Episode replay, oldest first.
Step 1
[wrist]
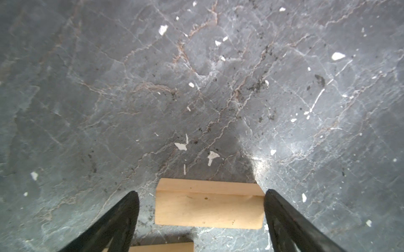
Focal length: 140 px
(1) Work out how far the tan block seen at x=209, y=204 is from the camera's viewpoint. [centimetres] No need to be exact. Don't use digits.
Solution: Nine centimetres.
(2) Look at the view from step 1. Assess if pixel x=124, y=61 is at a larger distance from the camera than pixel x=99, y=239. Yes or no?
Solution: Yes.
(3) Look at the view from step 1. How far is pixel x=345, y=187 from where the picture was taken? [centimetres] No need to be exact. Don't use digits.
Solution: Eleven centimetres.
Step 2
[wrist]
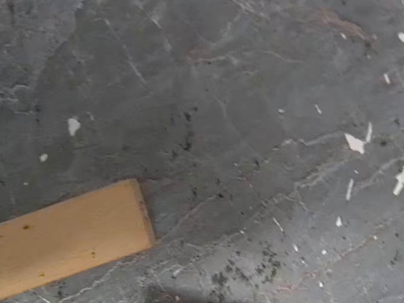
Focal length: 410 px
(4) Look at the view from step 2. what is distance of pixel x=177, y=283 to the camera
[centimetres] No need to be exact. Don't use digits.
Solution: Sixteen centimetres.
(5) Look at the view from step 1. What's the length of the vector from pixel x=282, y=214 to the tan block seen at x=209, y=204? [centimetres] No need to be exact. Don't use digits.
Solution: Four centimetres.
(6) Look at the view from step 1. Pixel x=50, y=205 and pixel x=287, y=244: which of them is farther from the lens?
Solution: Pixel x=50, y=205.
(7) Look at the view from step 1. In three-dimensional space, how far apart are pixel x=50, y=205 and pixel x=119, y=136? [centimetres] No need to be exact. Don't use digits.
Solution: Eight centimetres.
